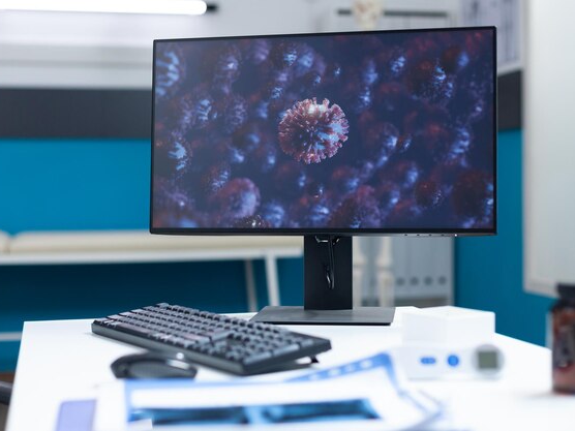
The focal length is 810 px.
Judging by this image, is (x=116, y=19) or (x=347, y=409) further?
(x=116, y=19)

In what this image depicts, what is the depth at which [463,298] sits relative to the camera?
3.62 metres

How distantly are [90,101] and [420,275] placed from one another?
63.9 inches

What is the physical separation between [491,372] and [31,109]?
2796mm

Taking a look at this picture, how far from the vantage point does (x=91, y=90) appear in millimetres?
3304

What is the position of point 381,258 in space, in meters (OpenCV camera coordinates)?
(0.38, 0.18, 3.31)

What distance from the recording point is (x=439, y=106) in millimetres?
1245

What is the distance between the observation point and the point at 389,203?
4.13ft

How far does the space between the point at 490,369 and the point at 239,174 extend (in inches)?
24.2

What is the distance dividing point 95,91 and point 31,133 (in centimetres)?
31

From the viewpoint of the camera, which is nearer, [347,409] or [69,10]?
[347,409]

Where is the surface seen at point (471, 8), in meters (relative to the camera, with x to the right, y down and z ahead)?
(0.81, -0.91, 3.59)

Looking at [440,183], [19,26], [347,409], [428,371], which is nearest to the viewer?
[347,409]

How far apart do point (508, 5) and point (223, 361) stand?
2730mm

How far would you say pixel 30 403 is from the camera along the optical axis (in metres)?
0.74

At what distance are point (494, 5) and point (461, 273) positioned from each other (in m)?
1.16

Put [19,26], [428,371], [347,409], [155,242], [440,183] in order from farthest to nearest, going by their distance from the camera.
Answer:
[19,26] > [155,242] > [440,183] > [428,371] > [347,409]

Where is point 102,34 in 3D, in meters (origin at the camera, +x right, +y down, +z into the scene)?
(-0.79, -0.77, 3.47)

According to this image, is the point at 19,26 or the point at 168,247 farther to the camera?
the point at 19,26

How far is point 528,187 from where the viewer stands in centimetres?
293

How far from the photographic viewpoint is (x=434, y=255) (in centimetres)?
368

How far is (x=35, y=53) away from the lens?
11.0 feet

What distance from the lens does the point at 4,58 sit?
3.31 m
